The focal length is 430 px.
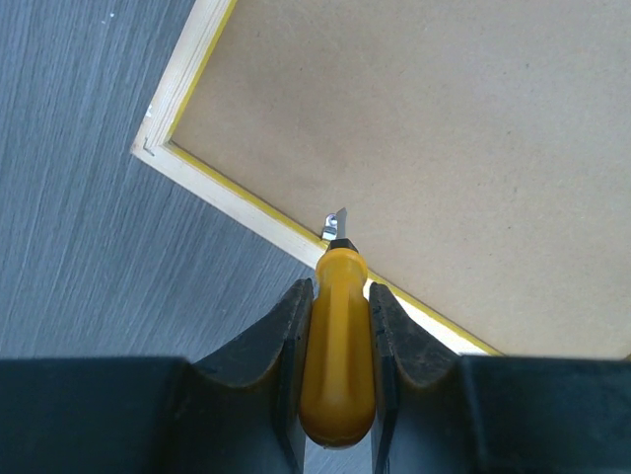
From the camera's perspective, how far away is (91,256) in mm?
298

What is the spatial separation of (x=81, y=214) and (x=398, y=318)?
25.3 cm

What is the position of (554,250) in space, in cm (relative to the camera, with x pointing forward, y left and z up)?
(23.6, -13.8, -0.8)

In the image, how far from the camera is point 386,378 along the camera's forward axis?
0.073 m

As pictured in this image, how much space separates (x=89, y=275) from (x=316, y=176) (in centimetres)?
17.9

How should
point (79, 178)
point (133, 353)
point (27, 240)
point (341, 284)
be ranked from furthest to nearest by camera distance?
point (133, 353) > point (27, 240) > point (79, 178) > point (341, 284)

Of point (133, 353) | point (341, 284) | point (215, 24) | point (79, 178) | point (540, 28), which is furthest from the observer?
point (133, 353)

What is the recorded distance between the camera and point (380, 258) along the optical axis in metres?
0.257

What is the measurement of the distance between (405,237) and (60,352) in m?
0.276

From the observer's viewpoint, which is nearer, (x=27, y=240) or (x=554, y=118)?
(x=554, y=118)

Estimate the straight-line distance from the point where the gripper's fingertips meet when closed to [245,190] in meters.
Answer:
0.126

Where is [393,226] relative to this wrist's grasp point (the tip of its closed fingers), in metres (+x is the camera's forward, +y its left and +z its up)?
(0.099, -0.038, 0.025)

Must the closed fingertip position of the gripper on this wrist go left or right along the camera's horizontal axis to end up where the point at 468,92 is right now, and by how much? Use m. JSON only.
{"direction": "right", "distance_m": 0.071}

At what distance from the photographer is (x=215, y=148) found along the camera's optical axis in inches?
9.76

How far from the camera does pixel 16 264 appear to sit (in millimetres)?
310

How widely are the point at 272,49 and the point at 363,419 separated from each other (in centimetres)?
19.0

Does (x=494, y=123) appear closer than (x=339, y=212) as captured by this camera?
Yes

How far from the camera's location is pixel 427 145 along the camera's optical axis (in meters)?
0.227

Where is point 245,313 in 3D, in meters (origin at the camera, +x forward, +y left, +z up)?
(0.296, 0.048, -0.052)

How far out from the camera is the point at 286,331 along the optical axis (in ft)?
0.319

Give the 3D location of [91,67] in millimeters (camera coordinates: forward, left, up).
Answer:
(250, 126, 96)

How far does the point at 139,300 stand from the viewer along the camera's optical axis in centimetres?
30.6

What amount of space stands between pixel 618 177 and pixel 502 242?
69 mm

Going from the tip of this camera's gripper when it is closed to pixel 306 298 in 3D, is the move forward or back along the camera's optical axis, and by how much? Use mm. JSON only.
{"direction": "back", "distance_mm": 24}

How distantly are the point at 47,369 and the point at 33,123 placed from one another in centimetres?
28.8

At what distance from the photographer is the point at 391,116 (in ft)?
0.738

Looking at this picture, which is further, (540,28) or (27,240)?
(27,240)
